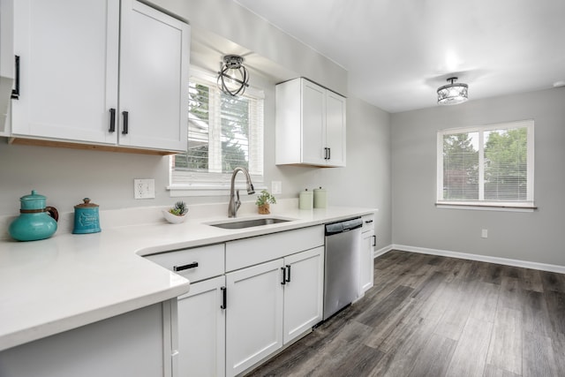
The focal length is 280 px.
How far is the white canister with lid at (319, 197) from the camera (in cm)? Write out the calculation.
Endpoints: (319, 186), (319, 208)
Physical span: about 23.4 cm
Span in pixels = 208 - 186 = 22 px
Distance from the camera = focal length * physical span / span in pixels = 280 * 23.4 / 22 = 297.8 cm
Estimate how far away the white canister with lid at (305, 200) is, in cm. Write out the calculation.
Endpoints: (305, 188), (305, 210)
Physical span: about 21.4 cm
Span in pixels = 210 - 188 = 22 px
Distance from the camera = focal length * physical span / span in pixels = 280 * 21.4 / 22 = 272.4 cm
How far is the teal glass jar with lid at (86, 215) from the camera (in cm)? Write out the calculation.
Endpoints: (86, 197), (86, 234)
Physical span: about 18.6 cm
Span in pixels = 234 - 197 = 37 px
Distance from the camera = focal length * physical span / span in pixels = 280 * 18.6 / 37 = 140.8 cm
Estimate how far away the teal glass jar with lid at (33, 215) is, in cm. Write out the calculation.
Endpoints: (33, 190), (33, 241)
Physical span: about 22.6 cm
Span in pixels = 241 - 190 = 51 px
Distance from the camera = focal length * physical span / span in pixels = 280 * 22.6 / 51 = 124.1 cm
